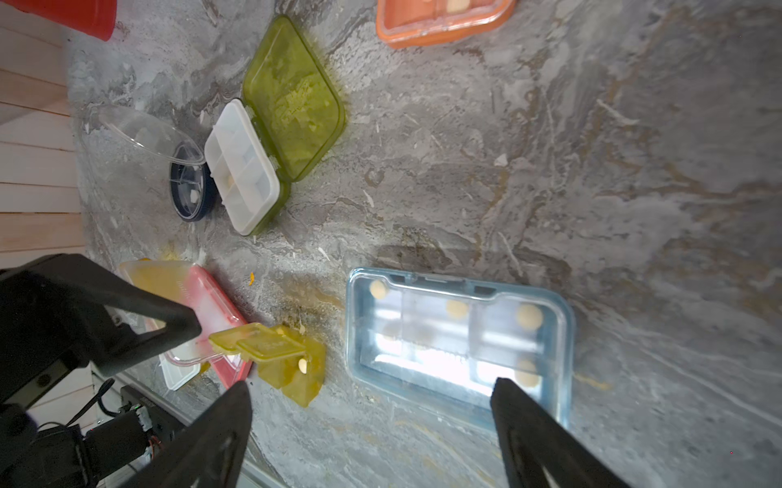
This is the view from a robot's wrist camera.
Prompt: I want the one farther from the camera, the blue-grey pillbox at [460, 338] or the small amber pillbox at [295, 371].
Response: The small amber pillbox

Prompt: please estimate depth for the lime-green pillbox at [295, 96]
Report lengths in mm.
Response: About 208 millimetres

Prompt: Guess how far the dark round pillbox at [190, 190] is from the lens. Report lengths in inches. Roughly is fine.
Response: About 11 inches

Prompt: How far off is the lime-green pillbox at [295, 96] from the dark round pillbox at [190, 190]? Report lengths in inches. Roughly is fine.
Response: About 6 inches

